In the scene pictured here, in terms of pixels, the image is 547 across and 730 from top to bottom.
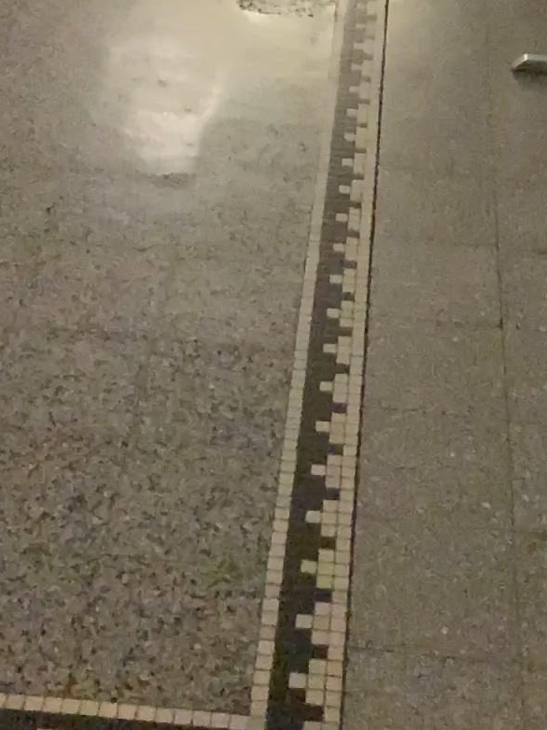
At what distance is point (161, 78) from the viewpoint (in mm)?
2662

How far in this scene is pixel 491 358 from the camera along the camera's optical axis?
6.98 ft

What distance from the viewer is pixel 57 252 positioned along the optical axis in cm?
226

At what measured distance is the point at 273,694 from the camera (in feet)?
5.49

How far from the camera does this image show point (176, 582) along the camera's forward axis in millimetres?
1793

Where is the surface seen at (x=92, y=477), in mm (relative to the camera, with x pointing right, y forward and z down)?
(-228, 1912, 140)

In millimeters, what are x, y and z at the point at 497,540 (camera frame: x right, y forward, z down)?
(280, 1863, 217)

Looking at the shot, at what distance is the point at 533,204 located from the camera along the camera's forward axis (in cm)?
243

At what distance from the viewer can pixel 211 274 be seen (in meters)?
2.24

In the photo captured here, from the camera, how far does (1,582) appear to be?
70.1 inches

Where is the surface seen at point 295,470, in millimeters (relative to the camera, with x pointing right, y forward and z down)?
(29, 1939, 135)

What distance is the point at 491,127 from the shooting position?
2.61 m
